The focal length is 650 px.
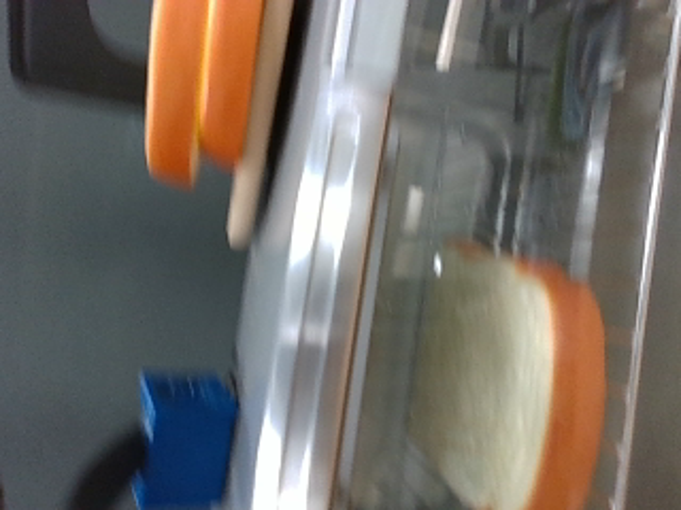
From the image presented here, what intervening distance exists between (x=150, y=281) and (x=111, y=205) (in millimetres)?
69

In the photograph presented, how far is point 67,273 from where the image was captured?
525mm

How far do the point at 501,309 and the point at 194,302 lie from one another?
343mm

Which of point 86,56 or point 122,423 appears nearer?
point 86,56

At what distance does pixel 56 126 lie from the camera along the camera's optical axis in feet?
1.601

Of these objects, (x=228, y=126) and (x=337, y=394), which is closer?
(x=337, y=394)

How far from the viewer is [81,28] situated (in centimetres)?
37.7

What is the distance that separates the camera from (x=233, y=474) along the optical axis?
0.290 meters

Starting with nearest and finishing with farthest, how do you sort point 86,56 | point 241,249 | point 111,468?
point 111,468, point 86,56, point 241,249

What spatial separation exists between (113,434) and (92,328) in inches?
3.98

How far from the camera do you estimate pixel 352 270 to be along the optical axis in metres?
0.166

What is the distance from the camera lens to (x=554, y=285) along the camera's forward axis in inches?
9.55

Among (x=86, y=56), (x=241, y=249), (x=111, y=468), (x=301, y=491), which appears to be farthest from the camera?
(x=241, y=249)

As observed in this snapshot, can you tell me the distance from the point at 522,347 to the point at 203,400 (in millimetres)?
151

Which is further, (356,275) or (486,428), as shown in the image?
(486,428)

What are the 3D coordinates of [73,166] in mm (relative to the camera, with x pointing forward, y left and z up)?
(500, 212, 66)

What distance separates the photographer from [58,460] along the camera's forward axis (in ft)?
1.855

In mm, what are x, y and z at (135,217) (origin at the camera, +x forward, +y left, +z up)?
(518, 172, 29)

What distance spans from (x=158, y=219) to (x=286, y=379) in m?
0.388

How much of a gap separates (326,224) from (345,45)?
80 millimetres

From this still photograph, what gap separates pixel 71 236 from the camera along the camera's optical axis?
0.516 meters

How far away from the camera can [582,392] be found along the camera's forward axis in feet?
0.739

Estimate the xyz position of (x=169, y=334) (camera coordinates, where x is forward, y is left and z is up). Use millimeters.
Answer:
(554, 155, -69)
